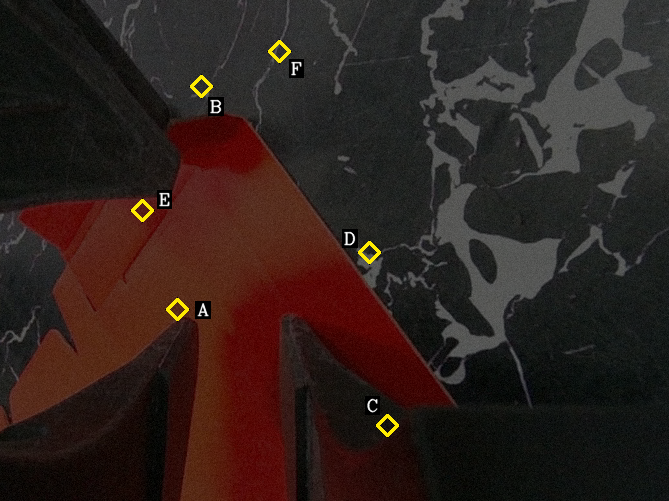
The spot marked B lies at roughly 17.1 cm from the camera.
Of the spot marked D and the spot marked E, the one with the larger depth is the spot marked E.
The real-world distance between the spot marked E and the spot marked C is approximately 13.7 cm.
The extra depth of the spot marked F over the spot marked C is 7.7 cm.
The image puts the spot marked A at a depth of 17.9 cm.
